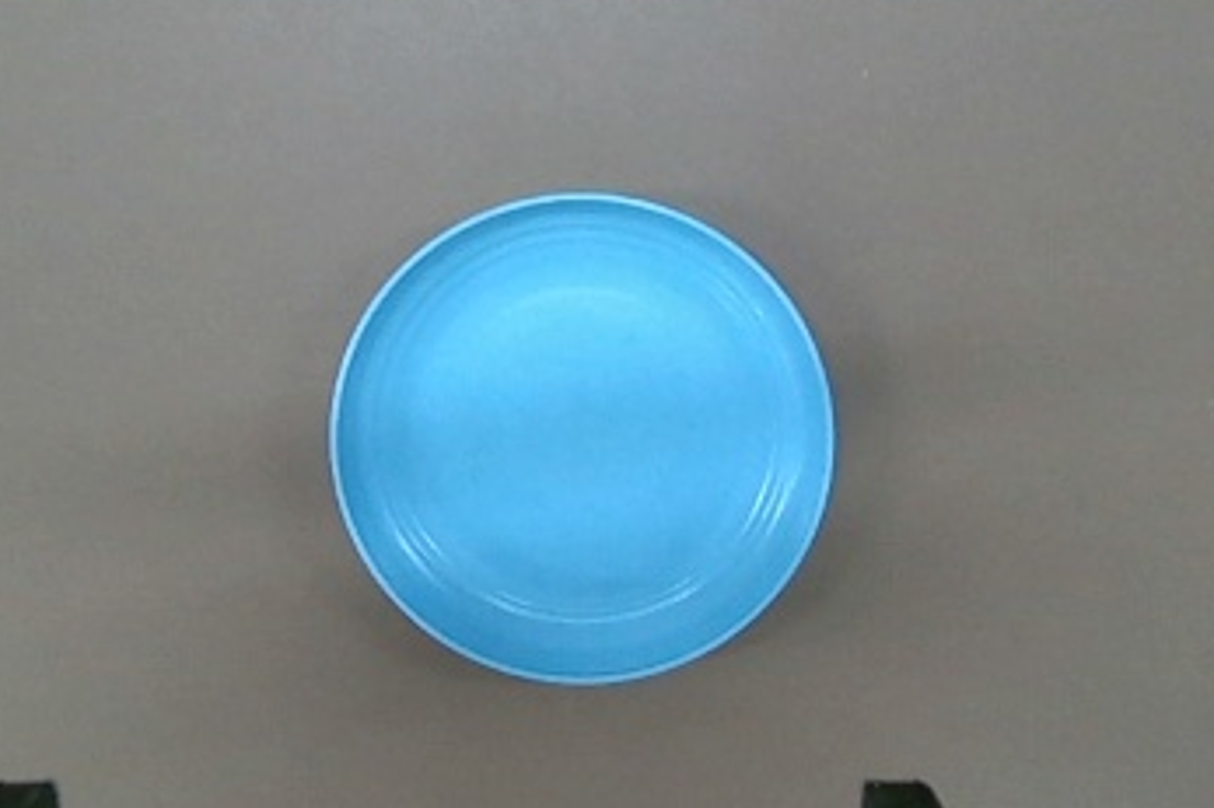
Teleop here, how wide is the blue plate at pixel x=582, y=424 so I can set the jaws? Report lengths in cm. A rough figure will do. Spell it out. twenty centimetres
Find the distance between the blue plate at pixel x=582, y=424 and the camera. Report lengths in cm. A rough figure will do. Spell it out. fifty-five centimetres
